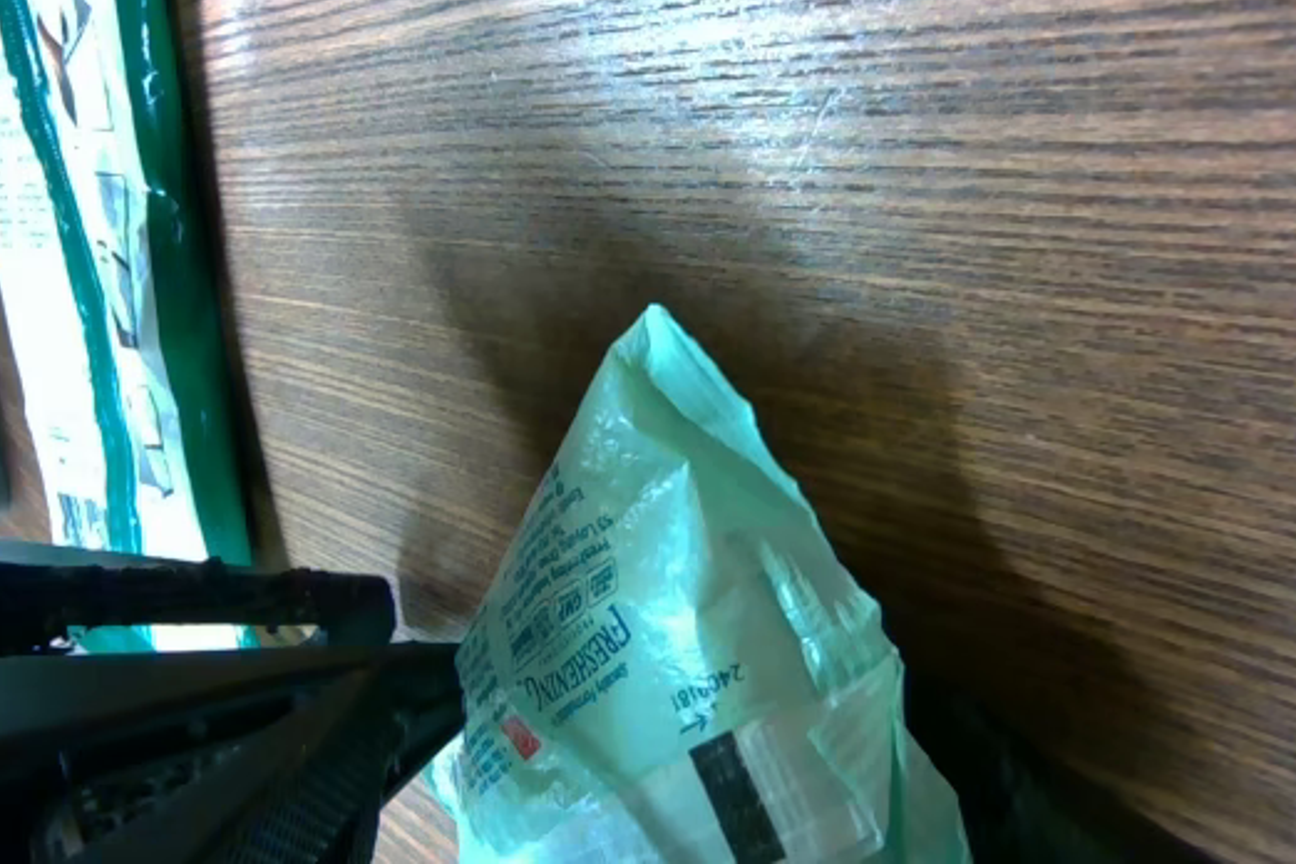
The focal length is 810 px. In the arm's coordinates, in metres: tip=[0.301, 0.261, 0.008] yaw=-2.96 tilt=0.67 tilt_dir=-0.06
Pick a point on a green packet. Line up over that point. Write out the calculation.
Green packet: pixel (688, 736)
Where the gripper would land: (648, 711)
Offset right in the picture ≈ 0.013 m
Offset up in the picture ≈ 0.010 m (measured in the arm's xy plane; from this camera angle, the point appears below the landing spot)
Picture right, in the arm's axes = (cos(yaw), sin(yaw)) = (cos(-2.96), sin(-2.96)) = (-0.984, -0.181)
Picture up, in the arm's axes = (-sin(yaw), cos(yaw)) = (0.181, -0.984)
Move = offset right × picture right + offset up × picture up = 0.013 × (-0.984, -0.181) + 0.010 × (0.181, -0.984) = (-0.011, -0.012) m
New position = tip + move = (0.301, 0.261) + (-0.011, -0.012) = (0.290, 0.249) m
Length of the move = √((-0.011)² + (-0.012)²) = 0.016 m
Lined up before the move (within 0.02 m)? 0.016 < 0.02, so yes
